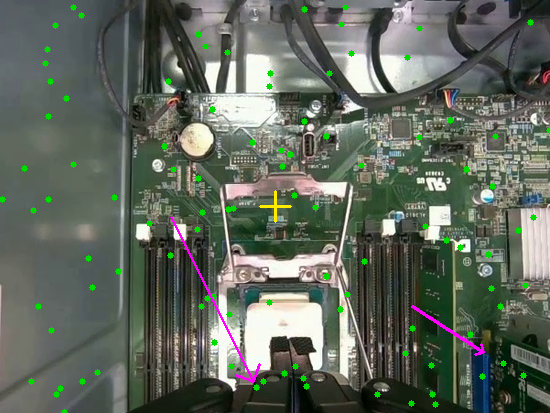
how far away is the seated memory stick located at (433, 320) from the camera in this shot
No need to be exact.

8 inches

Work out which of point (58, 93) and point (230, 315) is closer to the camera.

point (58, 93)

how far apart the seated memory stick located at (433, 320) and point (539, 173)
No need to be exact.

5 inches

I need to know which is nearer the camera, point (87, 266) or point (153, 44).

point (87, 266)

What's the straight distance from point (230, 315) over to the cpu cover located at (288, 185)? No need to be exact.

3 inches

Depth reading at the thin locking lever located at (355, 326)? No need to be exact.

8 inches

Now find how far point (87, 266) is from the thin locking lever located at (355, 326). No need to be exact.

6 inches

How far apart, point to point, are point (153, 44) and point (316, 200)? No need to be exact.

6 inches

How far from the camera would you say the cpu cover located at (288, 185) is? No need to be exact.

8 inches

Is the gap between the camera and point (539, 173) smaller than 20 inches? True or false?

true

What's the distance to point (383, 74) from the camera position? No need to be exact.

9 inches

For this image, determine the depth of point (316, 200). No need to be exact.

9 inches

